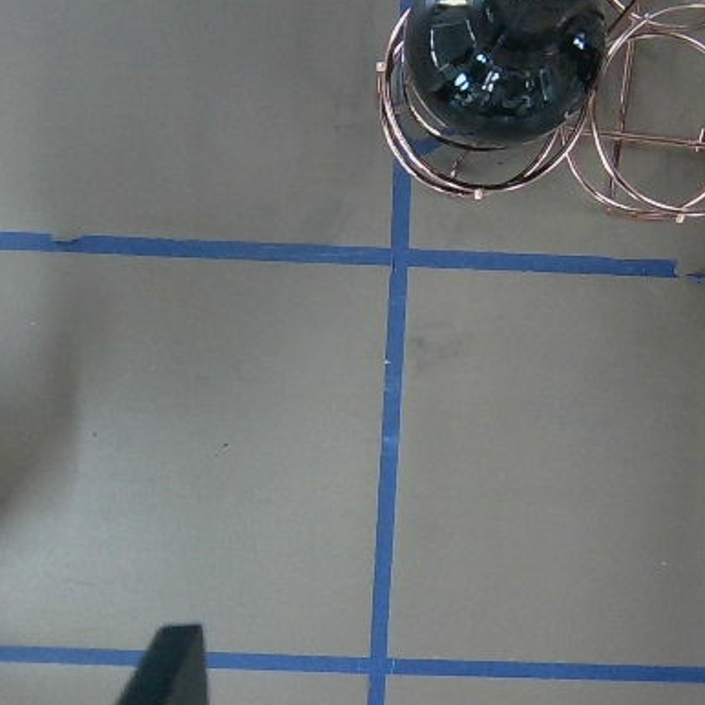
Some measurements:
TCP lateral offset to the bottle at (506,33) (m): right: 0.022
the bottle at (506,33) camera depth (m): 0.260
